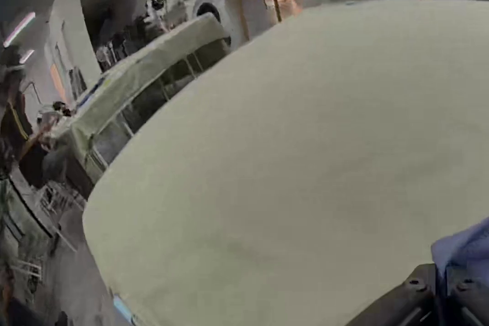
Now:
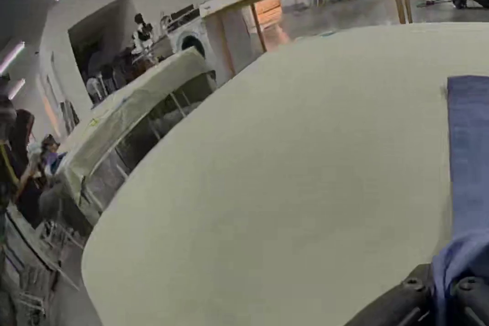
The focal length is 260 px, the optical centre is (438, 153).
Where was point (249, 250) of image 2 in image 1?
[274, 186]
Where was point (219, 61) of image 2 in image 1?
[235, 29]
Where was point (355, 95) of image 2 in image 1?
[383, 55]
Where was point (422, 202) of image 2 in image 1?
[454, 146]
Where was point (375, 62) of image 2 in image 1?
[402, 30]
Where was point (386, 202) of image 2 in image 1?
[419, 144]
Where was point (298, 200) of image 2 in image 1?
[328, 141]
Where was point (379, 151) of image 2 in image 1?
[410, 102]
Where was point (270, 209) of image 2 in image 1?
[298, 148]
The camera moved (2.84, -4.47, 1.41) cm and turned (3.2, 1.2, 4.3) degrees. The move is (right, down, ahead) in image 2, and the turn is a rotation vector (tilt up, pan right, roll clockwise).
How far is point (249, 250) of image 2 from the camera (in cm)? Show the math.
Same point in image 1: (274, 186)
Lens distortion: too large to triangulate
Depth by eye: about 22.1 cm
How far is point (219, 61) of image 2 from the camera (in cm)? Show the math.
Same point in image 1: (235, 29)
Lens distortion: too large to triangulate
Depth by eye: about 163.5 cm
